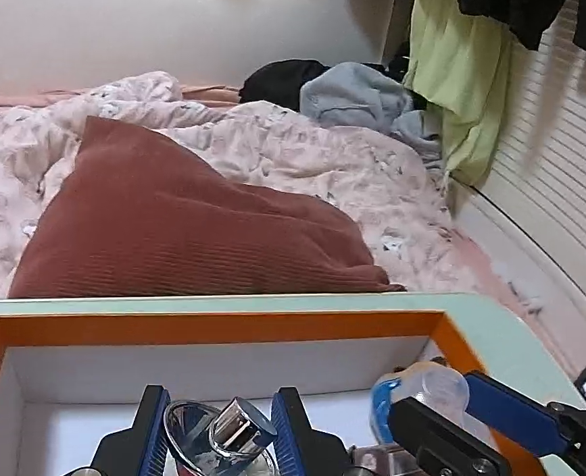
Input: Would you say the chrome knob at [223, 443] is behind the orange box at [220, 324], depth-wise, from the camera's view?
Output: no
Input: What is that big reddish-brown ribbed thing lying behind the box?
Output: It looks like a pillow or cushion.
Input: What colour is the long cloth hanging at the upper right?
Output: Pale yellow-green
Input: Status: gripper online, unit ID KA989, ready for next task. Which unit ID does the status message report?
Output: KA989
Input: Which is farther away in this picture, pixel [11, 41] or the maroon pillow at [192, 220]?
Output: pixel [11, 41]
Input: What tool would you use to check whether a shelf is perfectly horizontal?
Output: A spirit level
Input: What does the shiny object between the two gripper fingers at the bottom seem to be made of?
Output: It seems to be made of polished metal, or something with a chrome finish.
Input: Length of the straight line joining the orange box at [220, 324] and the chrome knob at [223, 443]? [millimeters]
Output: 95 millimetres
